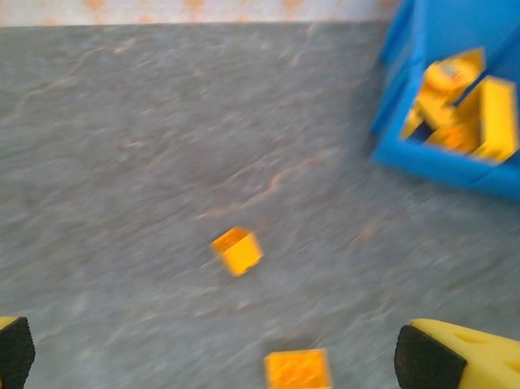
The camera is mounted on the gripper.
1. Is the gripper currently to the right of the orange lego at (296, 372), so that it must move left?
no
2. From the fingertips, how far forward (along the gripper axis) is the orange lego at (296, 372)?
15.3 cm more.
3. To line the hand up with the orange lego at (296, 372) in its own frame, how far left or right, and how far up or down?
You'd move 7.0 cm right and 20.1 cm down.
